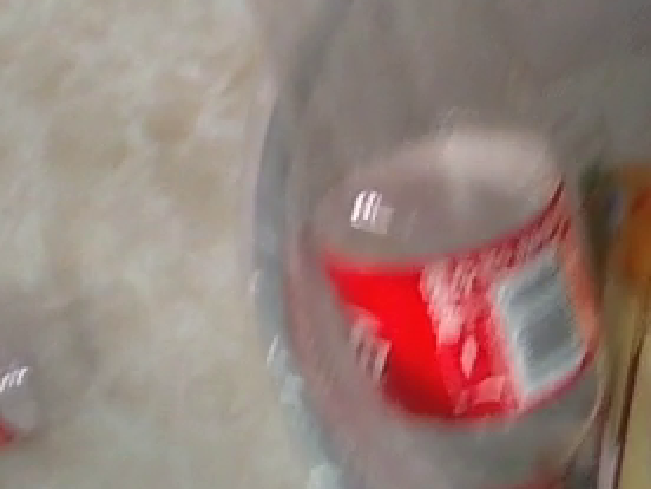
Looking at this photo, is the spot at pixel (468, 409) or the spot at pixel (171, 131) farther from where the picture was taken? -> The spot at pixel (171, 131)
Estimate depth: the red-labelled bottle @ (456, 301). Roughly is fine. -> 22 cm
Is the camera more than 45 cm away from the spot at pixel (321, 227)? -> Nope
Given the spot at pixel (503, 206) and the spot at pixel (583, 10), return the one closer to the camera. -> The spot at pixel (503, 206)
Need depth of the spot at pixel (397, 457) from the camera. Roughly is fine. -> 21 cm
